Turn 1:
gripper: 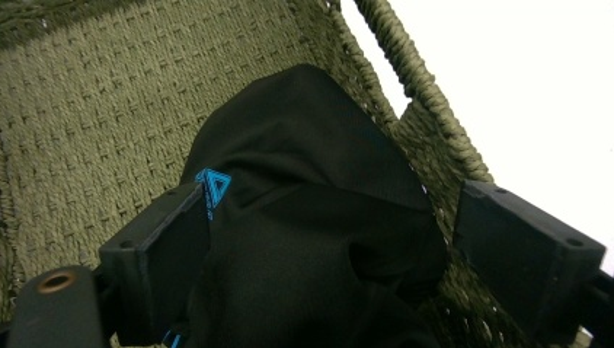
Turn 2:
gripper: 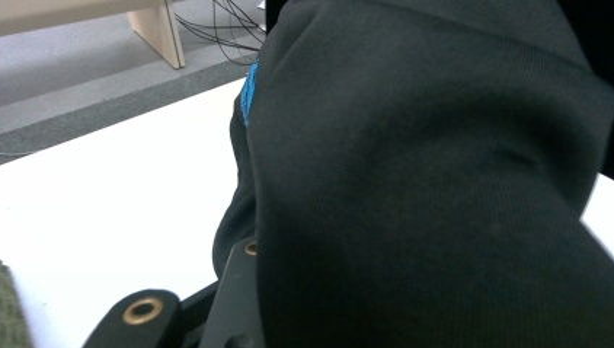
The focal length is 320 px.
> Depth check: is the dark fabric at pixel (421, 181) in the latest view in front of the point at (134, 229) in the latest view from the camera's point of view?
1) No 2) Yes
2
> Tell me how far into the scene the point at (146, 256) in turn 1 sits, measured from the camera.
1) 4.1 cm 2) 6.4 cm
2
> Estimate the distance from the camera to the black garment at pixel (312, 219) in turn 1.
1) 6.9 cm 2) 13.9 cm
2
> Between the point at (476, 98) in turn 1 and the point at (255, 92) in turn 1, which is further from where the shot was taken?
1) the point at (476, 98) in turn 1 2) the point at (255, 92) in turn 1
1
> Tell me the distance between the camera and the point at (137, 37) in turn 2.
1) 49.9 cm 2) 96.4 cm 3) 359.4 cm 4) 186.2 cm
4
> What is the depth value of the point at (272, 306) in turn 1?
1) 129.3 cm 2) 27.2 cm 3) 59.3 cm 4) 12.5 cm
4
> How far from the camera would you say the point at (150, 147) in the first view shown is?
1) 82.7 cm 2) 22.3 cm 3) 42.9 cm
2
